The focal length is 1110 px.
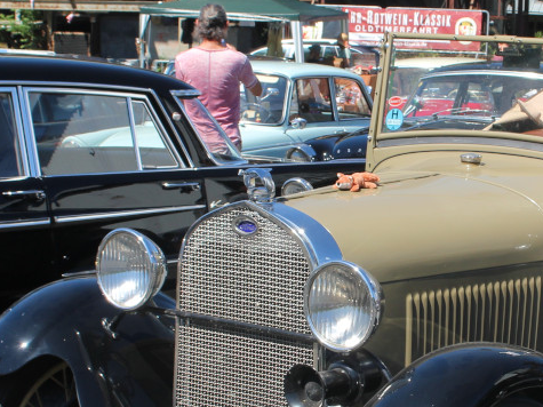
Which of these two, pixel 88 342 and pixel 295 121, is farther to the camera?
pixel 295 121

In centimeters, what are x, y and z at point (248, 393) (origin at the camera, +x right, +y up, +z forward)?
(-7, -56, 329)

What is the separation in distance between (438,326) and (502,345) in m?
0.23

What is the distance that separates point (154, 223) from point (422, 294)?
2.63 m

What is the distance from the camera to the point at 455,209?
3.41 meters

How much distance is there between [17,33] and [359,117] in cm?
1428

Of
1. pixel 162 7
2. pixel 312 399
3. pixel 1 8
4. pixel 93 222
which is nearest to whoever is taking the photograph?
pixel 312 399

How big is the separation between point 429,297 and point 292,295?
0.40 m

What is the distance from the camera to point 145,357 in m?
3.72

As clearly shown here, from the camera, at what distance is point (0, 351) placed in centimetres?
365

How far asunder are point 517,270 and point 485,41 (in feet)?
4.14

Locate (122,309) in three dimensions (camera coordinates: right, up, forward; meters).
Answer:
(-0.47, -0.34, 3.58)

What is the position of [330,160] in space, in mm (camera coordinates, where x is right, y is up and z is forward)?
(349, 249, 6491)

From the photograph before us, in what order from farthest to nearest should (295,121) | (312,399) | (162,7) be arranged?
(162,7) > (295,121) > (312,399)

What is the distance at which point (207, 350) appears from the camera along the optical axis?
3.40m

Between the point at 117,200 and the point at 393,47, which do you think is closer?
the point at 393,47

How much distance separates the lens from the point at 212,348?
3.38 meters

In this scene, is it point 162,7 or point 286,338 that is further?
point 162,7

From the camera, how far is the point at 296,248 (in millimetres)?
3127

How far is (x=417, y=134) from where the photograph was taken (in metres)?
4.32

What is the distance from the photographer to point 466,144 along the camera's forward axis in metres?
4.17

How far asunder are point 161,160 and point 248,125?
4.46 meters

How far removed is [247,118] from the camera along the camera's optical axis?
33.7ft
